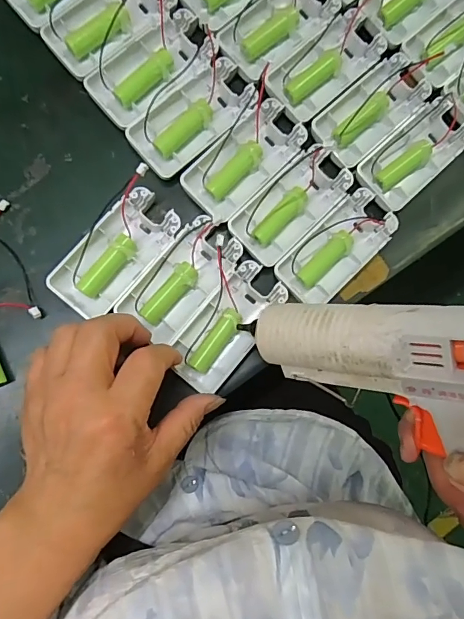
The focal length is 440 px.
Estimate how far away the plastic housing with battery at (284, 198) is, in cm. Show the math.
Opposite edges: (252, 257), (347, 169)
True size: about 9.5 cm
Size in the image = sqrt((347 - 252)^2 + (257 - 169)^2) = 129 px
Distance = focal length * true size / size in the image = 440 * 9.5 / 129 = 32.4 cm
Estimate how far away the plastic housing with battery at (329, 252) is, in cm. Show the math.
Opposite edges: (297, 300), (390, 212)
True size: about 9.5 cm
Size in the image = sqrt((390 - 297)^2 + (300 - 212)^2) = 128 px
Distance = focal length * true size / size in the image = 440 * 9.5 / 128 = 32.7 cm
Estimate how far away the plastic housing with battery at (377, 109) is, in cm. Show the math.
Opposite edges: (316, 142), (408, 61)
True size: about 9.2 cm
Size in the image = sqrt((408 - 316)^2 + (142 - 61)^2) = 123 px
Distance = focal length * true size / size in the image = 440 * 9.2 / 123 = 32.9 cm
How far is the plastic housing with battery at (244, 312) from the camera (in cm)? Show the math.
Opposite edges: (278, 282), (193, 387)
True size: about 9.7 cm
Size in the image = sqrt((278 - 193)^2 + (387 - 282)^2) = 135 px
Distance = focal length * true size / size in the image = 440 * 9.7 / 135 = 31.6 cm
